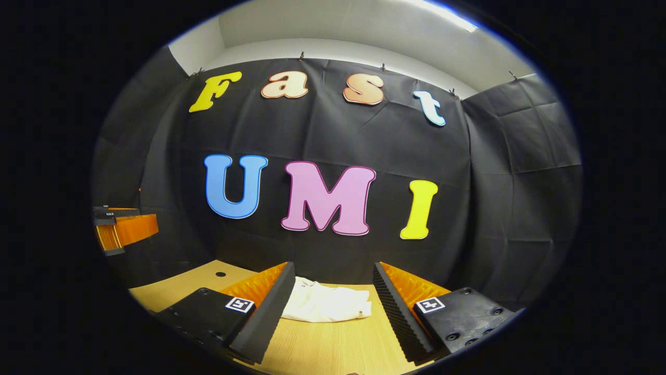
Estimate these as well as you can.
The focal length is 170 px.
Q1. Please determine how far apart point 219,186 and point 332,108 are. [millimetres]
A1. Approximately 633 millimeters

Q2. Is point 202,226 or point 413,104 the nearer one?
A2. Point 202,226

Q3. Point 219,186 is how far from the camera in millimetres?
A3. Approximately 587 millimeters

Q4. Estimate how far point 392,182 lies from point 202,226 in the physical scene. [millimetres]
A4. Approximately 901 millimeters

